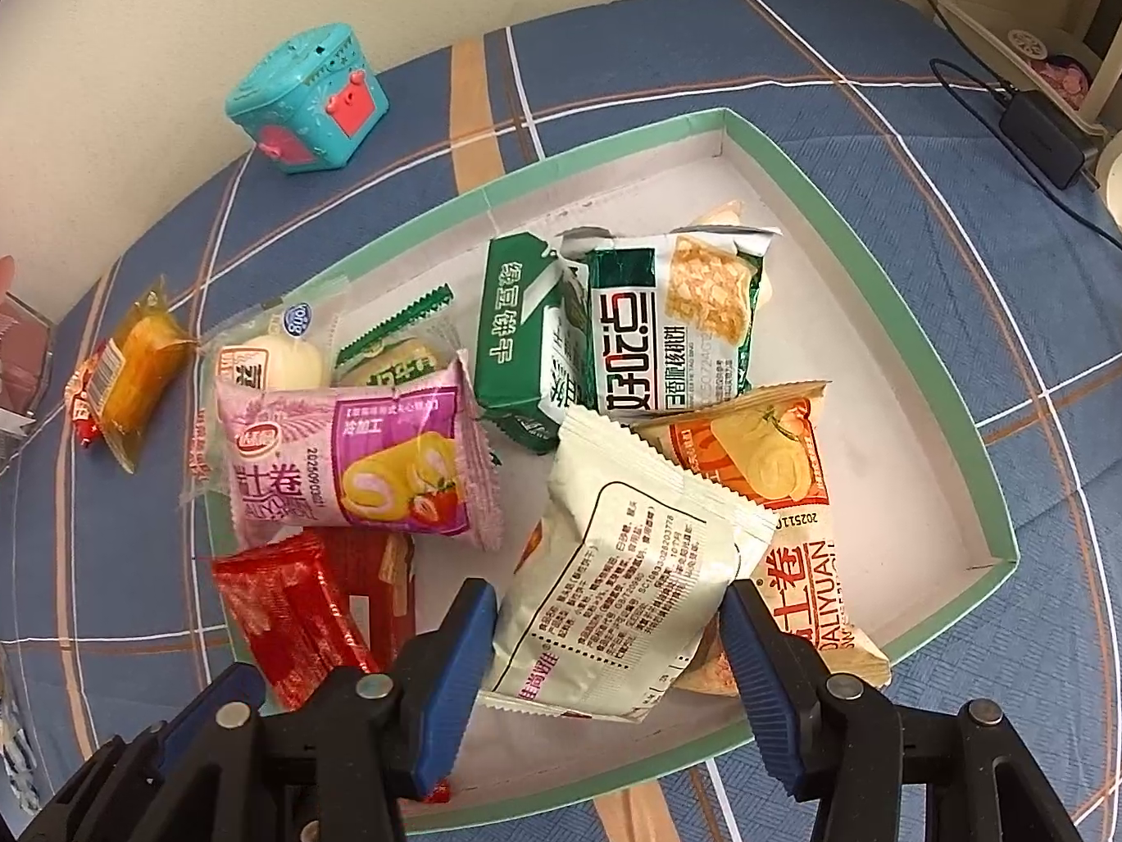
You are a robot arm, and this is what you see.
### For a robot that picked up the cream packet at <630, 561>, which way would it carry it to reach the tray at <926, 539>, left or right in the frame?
right

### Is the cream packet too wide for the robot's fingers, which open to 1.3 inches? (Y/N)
Y

